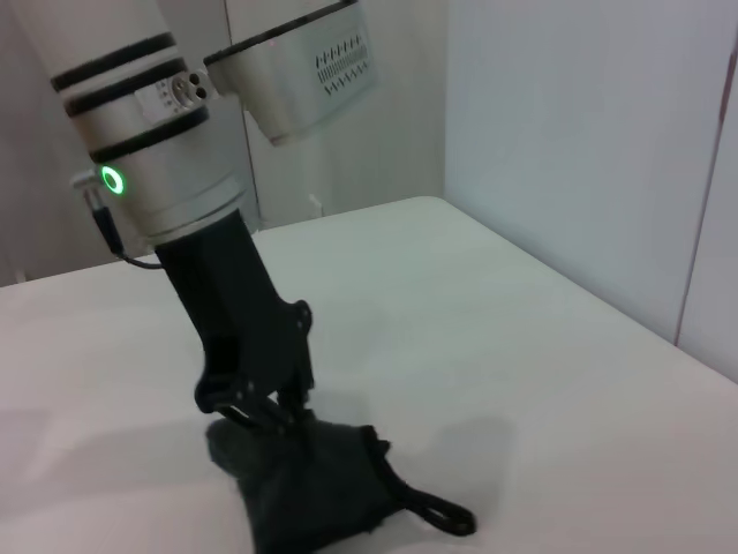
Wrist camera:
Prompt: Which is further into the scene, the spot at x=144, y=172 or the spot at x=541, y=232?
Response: spot at x=541, y=232

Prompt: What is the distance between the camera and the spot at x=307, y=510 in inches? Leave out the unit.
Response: 15.1

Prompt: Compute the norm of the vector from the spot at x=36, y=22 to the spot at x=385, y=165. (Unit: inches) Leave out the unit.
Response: 37.6

